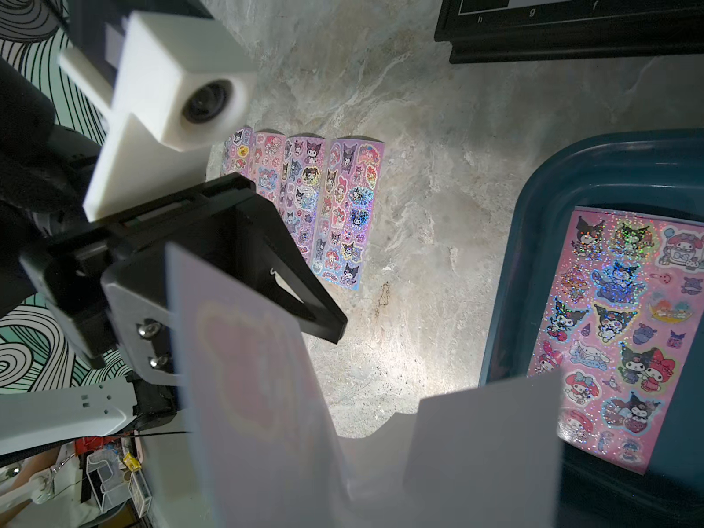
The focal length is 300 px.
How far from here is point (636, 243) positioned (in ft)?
0.666

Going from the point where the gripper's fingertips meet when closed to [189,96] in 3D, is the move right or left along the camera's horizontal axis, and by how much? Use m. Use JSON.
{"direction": "left", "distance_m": 0.057}

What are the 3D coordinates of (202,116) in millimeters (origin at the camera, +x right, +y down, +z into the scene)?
(-54, -50, 110)

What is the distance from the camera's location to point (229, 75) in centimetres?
10.2

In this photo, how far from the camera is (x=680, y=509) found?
19.4cm

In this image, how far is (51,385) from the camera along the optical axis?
685 mm

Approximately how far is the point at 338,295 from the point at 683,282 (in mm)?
310

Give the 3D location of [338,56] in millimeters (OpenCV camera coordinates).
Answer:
(-16, -239, 365)

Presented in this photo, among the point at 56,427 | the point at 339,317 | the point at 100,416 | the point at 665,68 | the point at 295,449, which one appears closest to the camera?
the point at 295,449

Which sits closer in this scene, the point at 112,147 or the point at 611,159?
the point at 112,147

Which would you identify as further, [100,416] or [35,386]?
[35,386]

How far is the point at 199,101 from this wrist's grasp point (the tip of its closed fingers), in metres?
0.118

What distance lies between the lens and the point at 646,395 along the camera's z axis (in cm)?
20.7

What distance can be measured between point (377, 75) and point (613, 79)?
0.709 feet

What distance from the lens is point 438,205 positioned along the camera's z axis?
0.981ft

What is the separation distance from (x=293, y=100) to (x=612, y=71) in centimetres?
35.2

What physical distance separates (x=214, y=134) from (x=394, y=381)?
30.2cm

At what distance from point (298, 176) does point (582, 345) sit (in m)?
0.362

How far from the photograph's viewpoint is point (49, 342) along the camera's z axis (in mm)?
659

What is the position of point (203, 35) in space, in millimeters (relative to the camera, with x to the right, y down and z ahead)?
(-49, -70, 99)

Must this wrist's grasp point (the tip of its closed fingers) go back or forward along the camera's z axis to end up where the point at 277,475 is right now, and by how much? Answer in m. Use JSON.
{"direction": "back", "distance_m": 0.025}

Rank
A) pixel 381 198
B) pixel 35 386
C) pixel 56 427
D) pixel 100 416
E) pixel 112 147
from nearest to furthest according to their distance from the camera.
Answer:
pixel 112 147 < pixel 381 198 < pixel 56 427 < pixel 100 416 < pixel 35 386

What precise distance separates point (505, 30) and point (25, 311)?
902mm

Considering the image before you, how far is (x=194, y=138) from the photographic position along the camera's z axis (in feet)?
0.368

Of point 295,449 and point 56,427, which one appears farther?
point 56,427

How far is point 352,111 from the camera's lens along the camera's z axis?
35.6cm

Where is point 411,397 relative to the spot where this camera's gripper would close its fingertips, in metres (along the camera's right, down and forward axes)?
(0.063, 0.089, 0.234)
